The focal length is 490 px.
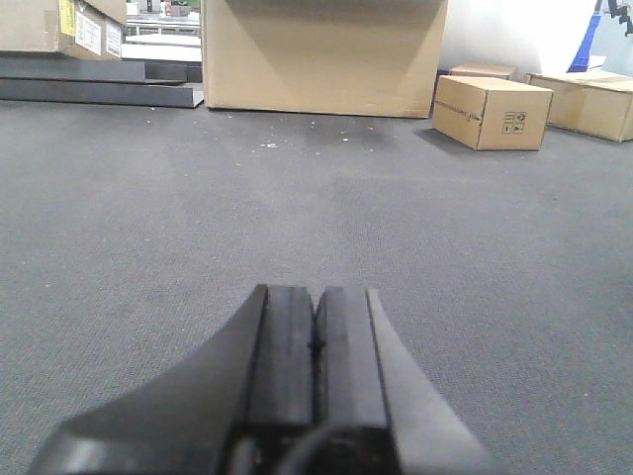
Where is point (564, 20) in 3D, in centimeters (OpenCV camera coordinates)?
(56.4, -42.4, 106.7)

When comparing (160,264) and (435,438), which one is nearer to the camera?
(435,438)

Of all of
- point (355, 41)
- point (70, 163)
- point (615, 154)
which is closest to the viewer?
point (70, 163)

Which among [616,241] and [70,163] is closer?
[616,241]

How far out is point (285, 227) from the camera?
48.2 centimetres

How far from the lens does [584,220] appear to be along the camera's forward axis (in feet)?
1.771

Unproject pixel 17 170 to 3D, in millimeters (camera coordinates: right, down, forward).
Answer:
(-339, -54, 585)

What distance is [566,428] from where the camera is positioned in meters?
0.267

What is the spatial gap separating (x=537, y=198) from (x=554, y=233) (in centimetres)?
9.9

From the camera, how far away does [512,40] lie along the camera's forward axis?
3.382ft

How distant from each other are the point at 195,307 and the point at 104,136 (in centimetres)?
48.6

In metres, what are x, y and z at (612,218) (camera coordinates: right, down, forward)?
(0.345, 0.003, 0.550)

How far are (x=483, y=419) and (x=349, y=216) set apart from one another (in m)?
0.273

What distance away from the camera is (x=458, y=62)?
3.658 feet

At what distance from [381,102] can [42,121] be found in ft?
1.950

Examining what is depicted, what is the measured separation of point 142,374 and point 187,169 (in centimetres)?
37.0

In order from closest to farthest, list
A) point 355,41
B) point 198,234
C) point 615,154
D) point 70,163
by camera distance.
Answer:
point 198,234 → point 70,163 → point 615,154 → point 355,41

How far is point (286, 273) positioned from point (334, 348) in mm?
309

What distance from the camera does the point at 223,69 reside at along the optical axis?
888mm

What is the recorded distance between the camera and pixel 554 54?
107.7 cm

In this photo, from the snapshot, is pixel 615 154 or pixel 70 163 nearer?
pixel 70 163

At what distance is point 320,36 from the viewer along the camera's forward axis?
2.922 ft

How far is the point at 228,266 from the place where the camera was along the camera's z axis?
40.5cm
